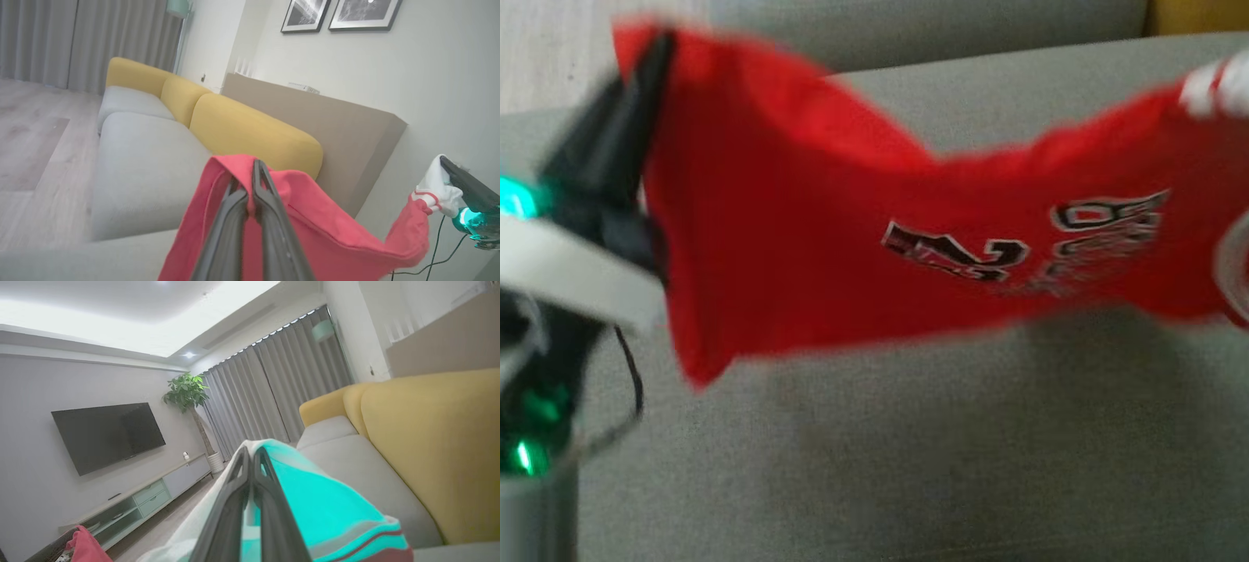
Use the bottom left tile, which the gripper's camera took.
(1) Looking at the wall-mounted television at <109, 435>, how wide is it (feet)? Use a full sentence.
Solution: The real width of the wall-mounted television at <109, 435> is roughly 2.4 feet.
(2) Of the two, the wall-mounted television at <109, 435> and the potted plant at <184, 392>, which one is farther back? Use a full sentence.
Solution: From the camera's viewpoint, the farther of the wall-mounted television at <109, 435> and the potted plant at <184, 392> is the potted plant.
(3) So how long's the wall-mounted television at <109, 435> (feet)? Use a full sentence.
Solution: Along its longest axis, the wall-mounted television at <109, 435> measures 3.9 feet.
